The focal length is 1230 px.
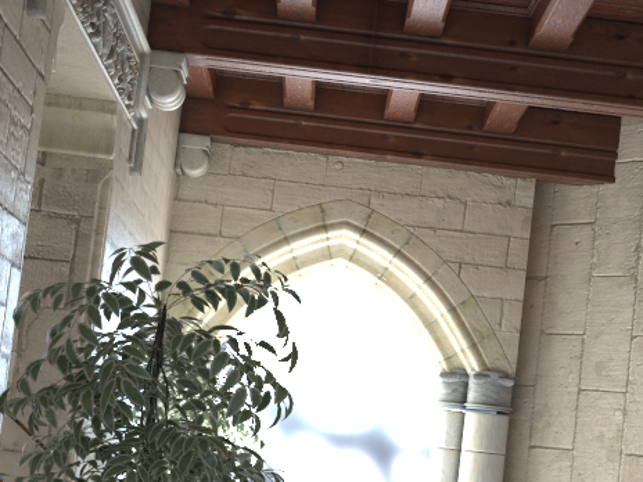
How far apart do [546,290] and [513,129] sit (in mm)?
996

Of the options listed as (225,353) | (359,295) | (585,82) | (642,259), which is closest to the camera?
(225,353)

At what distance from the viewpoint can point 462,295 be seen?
7.26m

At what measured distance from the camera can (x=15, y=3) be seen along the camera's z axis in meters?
3.55

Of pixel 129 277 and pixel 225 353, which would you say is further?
pixel 129 277

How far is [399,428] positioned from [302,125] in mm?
2744

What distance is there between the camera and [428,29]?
18.9 ft

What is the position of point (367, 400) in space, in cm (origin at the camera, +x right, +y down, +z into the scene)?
(34, 118, 900)

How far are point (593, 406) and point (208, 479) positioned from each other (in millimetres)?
4692

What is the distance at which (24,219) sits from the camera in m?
3.85

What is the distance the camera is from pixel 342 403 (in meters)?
9.00

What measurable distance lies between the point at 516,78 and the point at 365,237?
1.79 m

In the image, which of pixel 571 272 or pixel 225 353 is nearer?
pixel 225 353

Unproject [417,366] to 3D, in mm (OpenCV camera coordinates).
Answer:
(715, 930, 9057)

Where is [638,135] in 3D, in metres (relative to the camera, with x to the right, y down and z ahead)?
(1.84, -0.61, 7.21)

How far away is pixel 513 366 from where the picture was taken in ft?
23.6

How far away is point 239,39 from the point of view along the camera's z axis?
583 centimetres

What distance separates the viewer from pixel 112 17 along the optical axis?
15.7 feet

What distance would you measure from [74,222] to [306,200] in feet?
7.64

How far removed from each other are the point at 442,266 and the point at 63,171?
9.02 ft

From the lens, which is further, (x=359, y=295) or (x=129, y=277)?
(x=359, y=295)

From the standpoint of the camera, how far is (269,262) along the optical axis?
290 inches

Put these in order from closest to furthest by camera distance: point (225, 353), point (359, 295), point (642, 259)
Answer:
1. point (225, 353)
2. point (642, 259)
3. point (359, 295)
